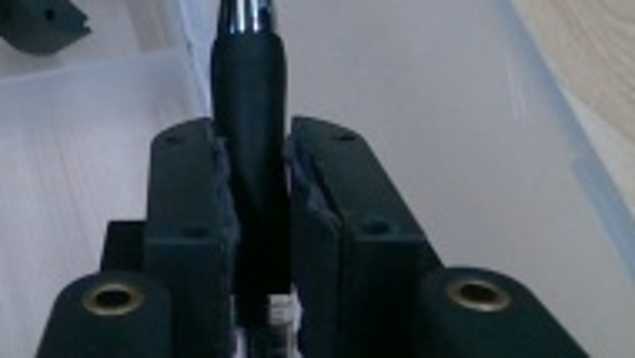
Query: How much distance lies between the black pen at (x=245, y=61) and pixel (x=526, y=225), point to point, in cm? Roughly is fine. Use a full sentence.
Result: The straight-line distance between the black pen at (x=245, y=61) and pixel (x=526, y=225) is 11 cm.
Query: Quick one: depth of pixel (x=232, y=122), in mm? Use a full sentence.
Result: In this image, the depth of pixel (x=232, y=122) is roughly 102 mm.
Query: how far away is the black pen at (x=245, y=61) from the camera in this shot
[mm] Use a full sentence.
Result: The black pen at (x=245, y=61) lies at roughly 103 mm from the camera.
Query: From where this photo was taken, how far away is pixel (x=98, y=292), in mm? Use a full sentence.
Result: Seen from the camera, pixel (x=98, y=292) lies at a depth of 69 mm.
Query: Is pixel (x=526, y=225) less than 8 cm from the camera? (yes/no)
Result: no
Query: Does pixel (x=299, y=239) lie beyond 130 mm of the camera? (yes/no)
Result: no
